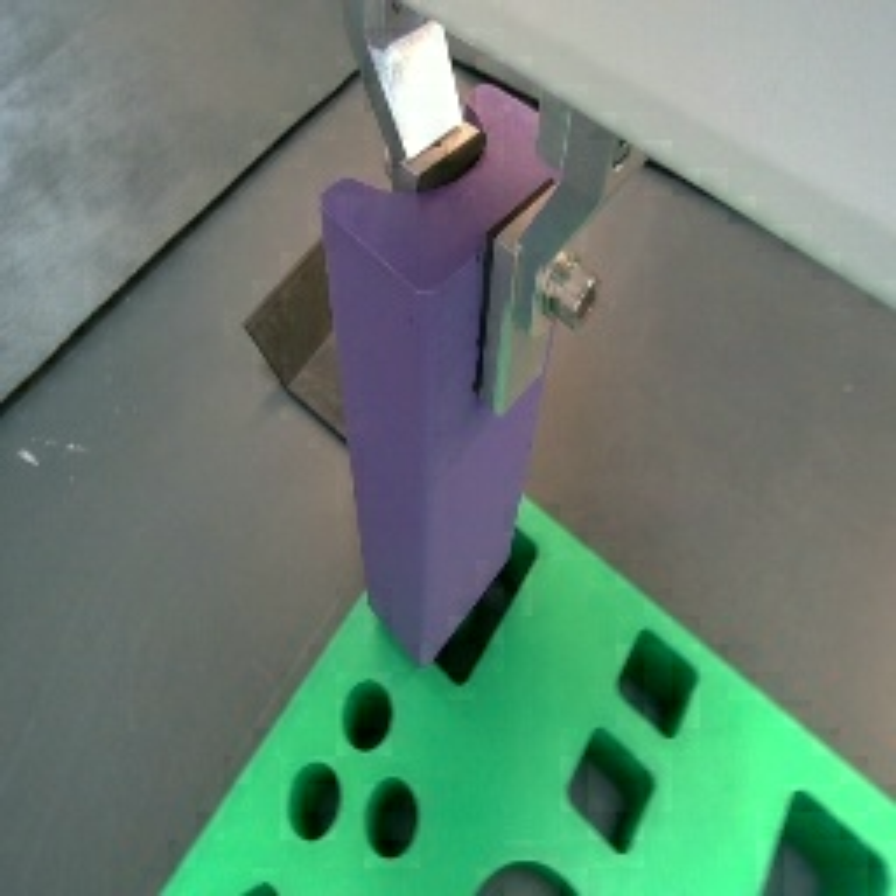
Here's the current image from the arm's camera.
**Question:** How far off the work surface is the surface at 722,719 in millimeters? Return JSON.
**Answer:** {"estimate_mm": 50}

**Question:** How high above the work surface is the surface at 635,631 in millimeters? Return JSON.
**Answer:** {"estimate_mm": 50}

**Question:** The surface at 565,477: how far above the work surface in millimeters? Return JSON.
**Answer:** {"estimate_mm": 0}

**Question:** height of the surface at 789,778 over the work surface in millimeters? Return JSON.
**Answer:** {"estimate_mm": 50}

